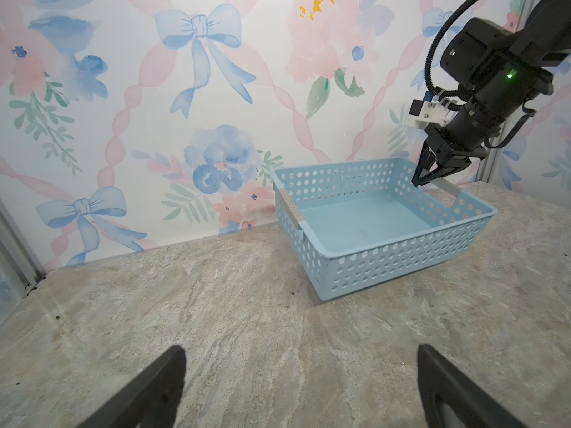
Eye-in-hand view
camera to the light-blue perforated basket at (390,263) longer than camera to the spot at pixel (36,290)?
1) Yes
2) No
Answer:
2
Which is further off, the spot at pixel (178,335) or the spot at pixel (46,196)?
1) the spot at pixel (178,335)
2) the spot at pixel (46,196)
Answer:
2
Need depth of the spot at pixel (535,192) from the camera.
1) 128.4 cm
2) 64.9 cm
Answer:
2
